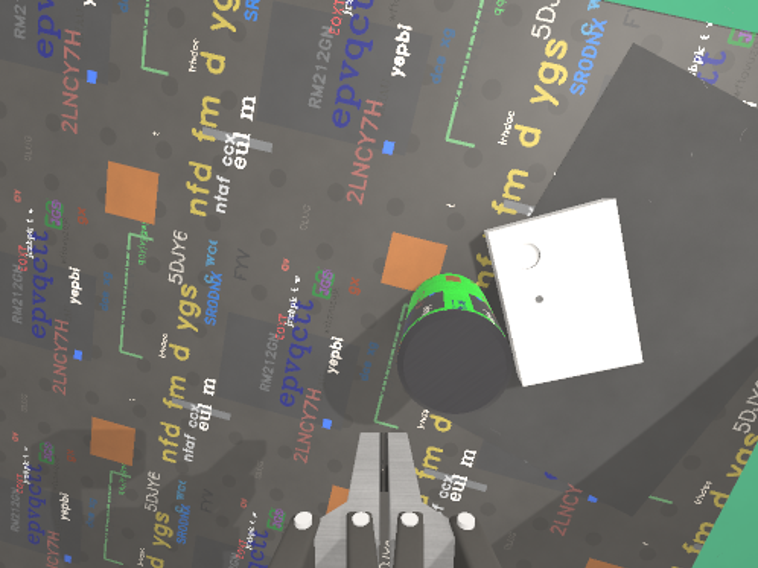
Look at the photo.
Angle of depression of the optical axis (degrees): 76
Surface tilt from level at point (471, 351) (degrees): 0
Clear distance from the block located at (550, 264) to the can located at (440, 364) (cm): 1
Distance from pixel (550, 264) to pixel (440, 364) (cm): 14
